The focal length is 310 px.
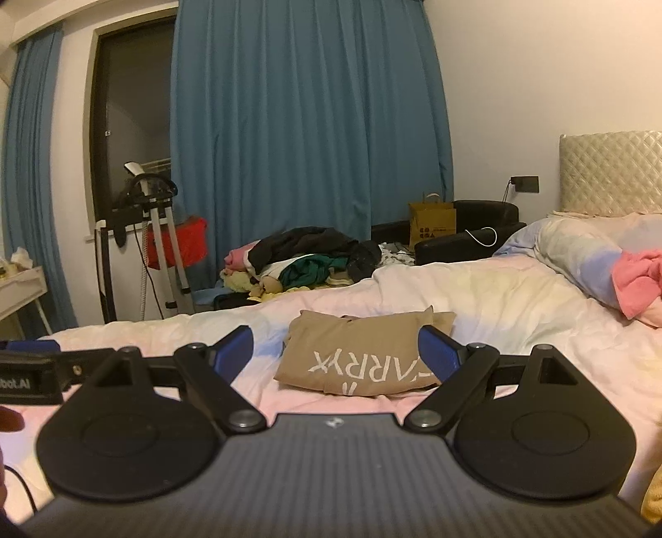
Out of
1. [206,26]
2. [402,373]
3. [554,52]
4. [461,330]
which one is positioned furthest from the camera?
[206,26]

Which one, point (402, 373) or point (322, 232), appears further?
point (322, 232)

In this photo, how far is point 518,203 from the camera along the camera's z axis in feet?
5.282

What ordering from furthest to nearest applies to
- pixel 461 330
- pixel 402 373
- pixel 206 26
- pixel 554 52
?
1. pixel 206 26
2. pixel 554 52
3. pixel 461 330
4. pixel 402 373

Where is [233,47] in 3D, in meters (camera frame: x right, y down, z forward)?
(-0.631, -1.295, 1.483)

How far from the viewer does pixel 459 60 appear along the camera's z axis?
177.3 centimetres

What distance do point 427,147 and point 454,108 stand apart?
40.4cm

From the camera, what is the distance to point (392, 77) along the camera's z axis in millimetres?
1857

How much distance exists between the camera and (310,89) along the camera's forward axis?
1688 millimetres

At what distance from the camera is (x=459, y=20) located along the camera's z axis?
5.377 feet

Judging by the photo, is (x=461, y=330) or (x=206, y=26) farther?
(x=206, y=26)

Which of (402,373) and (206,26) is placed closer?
(402,373)

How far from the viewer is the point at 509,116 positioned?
5.032ft

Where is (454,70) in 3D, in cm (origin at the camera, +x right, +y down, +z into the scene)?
(87.5, -139.9, 185.6)

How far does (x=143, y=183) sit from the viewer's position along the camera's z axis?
1.019 metres

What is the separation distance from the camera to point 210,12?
138.5cm

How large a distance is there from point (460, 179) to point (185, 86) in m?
1.901

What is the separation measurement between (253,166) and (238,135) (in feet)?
0.672

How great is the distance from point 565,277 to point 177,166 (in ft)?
5.725

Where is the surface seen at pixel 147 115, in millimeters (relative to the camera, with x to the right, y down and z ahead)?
(-1219, -929, 1561)

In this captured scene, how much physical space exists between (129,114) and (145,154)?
1.086 feet

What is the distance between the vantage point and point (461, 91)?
1.844 metres

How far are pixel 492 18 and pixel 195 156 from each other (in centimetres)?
209.9
